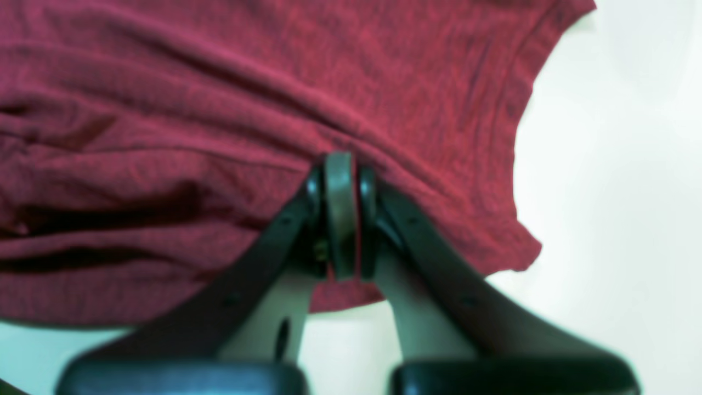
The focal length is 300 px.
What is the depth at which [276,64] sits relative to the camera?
15.7 cm

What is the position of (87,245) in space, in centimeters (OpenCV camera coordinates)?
(-12.1, 2.2, 13.7)

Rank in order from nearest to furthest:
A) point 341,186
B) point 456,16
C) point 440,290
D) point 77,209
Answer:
1. point 440,290
2. point 341,186
3. point 77,209
4. point 456,16

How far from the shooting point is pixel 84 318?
0.137 metres

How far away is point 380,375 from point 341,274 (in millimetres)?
82

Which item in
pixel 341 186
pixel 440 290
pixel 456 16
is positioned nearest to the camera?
pixel 440 290

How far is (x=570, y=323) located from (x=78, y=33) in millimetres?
296

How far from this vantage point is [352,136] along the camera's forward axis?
0.154m

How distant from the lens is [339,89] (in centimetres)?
16.2

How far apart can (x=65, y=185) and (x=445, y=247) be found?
0.528 feet

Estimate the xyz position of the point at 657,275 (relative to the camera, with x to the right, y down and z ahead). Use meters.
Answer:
(0.185, 0.047, 0.179)

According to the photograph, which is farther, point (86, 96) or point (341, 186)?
point (86, 96)

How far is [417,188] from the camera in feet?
0.500

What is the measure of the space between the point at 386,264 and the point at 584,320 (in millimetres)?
152

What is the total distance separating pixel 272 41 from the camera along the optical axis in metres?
0.157

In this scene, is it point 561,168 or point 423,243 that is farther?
point 561,168

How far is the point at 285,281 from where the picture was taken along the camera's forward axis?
0.233ft

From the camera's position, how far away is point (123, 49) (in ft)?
0.477

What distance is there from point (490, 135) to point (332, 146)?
0.092 meters

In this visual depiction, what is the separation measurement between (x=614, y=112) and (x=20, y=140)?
324 millimetres

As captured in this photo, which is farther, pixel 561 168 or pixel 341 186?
pixel 561 168

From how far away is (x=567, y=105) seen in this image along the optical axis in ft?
0.598

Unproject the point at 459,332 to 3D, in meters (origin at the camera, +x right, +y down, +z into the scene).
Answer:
(0.019, 0.024, 0.052)
